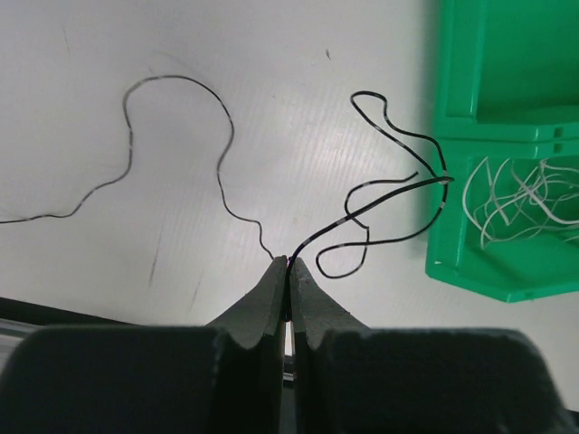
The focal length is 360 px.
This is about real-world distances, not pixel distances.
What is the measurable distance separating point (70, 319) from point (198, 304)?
0.381 feet

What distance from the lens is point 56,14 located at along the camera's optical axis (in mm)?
239

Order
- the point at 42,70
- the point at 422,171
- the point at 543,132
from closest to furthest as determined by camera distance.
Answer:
the point at 543,132
the point at 42,70
the point at 422,171

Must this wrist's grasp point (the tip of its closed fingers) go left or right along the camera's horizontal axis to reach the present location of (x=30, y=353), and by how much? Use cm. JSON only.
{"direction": "left", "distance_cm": 2.2}

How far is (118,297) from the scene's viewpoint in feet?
1.036

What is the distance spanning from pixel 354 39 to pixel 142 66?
157 millimetres

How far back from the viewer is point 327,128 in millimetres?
284

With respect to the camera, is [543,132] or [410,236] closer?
[543,132]

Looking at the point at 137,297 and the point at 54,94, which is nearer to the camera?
the point at 54,94

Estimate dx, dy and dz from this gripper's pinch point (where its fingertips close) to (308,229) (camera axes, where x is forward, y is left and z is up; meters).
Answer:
(0.163, -0.016, 0.011)

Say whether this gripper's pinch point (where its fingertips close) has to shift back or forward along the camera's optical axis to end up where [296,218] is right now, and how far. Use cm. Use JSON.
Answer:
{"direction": "forward", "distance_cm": 15.8}

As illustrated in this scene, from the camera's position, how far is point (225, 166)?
286mm

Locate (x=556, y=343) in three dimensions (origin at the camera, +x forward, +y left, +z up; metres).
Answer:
(0.391, -0.296, -0.134)

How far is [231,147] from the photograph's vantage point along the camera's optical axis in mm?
282

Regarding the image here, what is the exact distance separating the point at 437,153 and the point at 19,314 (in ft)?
1.250

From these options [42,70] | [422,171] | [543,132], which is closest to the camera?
[543,132]

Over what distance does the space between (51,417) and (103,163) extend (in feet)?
0.933

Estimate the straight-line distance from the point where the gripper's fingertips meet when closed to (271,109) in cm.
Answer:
16.4

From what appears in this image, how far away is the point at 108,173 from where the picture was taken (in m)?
0.278

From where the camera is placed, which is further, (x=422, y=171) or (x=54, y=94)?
(x=422, y=171)

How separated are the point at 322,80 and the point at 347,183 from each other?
0.085 meters

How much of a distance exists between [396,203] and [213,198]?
15.9cm

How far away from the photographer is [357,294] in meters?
0.341

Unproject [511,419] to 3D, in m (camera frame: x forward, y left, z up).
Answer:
(0.028, -0.018, -0.016)

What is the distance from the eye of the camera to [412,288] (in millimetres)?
346

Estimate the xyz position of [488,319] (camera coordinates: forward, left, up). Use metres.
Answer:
(0.370, -0.208, -0.102)

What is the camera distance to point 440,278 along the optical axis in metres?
0.300
